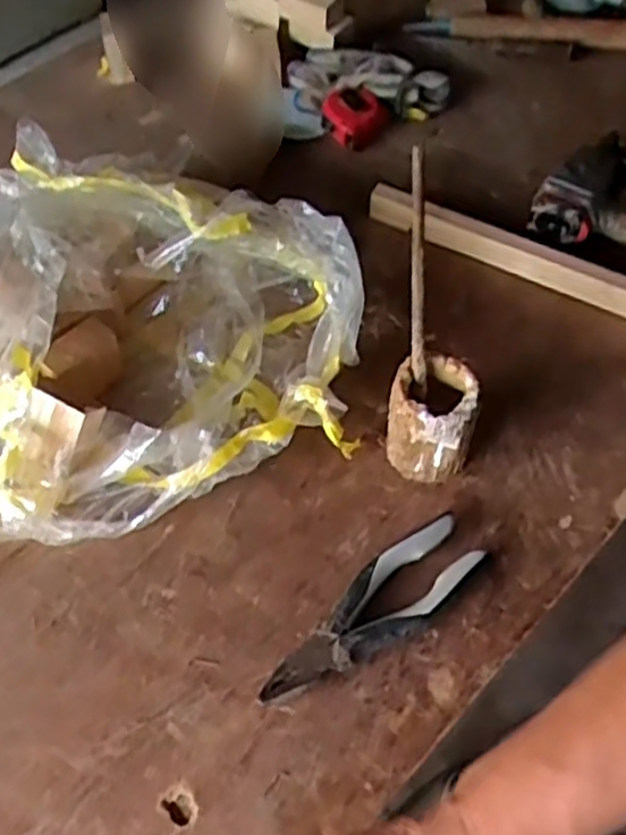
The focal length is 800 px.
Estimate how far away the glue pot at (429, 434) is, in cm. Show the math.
Opposite edges: (432, 355), (432, 483)
Actual span parallel to the image plane ≈ 10.1 cm
Span in the image = 483 - 355 = 128 px
Distance = focal length · actual span / span in the image = 800 · 10.1 / 128 = 63.1 cm
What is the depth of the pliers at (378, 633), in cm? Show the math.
Opposite edges: (263, 704), (453, 515)
Actual span parallel to the image plane ≈ 19.3 cm
Span in the image = √((453 - 263)² + (704 - 515)²) = 268 px
Distance = focal length · actual span / span in the image = 800 · 19.3 / 268 = 57.6 cm
